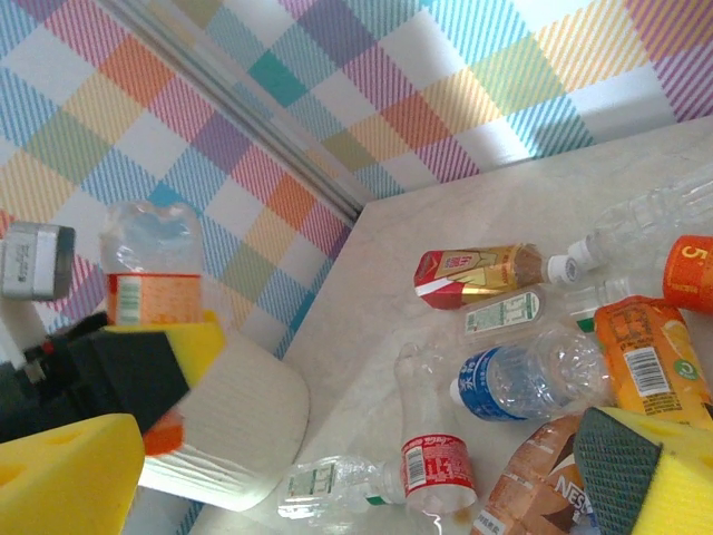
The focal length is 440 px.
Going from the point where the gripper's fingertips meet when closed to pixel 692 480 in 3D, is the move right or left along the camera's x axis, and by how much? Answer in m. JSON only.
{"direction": "right", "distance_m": 0.048}

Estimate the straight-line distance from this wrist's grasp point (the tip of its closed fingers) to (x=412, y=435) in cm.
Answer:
34.7

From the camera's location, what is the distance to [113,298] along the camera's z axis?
24.2 cm

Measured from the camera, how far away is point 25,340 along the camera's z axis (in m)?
0.238

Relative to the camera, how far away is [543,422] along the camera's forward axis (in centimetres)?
39.1

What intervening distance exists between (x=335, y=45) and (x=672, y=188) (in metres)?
0.455

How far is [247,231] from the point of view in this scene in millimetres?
837

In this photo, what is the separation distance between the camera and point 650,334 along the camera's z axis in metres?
0.311

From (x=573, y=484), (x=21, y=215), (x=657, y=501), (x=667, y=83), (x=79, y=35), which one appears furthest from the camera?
(x=79, y=35)

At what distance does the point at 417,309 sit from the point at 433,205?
20.8cm

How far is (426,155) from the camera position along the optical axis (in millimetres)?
722

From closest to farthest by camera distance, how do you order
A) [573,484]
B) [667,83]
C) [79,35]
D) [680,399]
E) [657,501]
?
1. [657,501]
2. [680,399]
3. [573,484]
4. [667,83]
5. [79,35]

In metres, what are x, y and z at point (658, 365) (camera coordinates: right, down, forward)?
(0.211, 0.066, 0.297)

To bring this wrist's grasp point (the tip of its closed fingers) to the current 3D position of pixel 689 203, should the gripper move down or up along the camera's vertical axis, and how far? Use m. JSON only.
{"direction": "up", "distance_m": 0.088}

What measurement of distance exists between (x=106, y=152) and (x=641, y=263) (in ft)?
2.447

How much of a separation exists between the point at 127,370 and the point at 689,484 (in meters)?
0.238

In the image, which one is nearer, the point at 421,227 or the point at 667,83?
the point at 667,83

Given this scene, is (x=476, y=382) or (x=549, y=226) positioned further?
(x=549, y=226)

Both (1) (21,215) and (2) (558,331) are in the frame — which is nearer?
(2) (558,331)

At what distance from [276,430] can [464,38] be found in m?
0.550

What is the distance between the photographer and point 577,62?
480 mm

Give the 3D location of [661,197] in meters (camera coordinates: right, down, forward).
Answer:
(0.261, -0.060, 0.366)

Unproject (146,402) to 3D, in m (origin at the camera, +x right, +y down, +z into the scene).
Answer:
(-0.110, 0.072, 0.234)

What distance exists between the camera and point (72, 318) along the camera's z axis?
26.04 inches

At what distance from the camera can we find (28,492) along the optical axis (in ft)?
0.207

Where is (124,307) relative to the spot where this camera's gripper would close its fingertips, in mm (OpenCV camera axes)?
(-126, -14, 147)

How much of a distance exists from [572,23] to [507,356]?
1.154ft
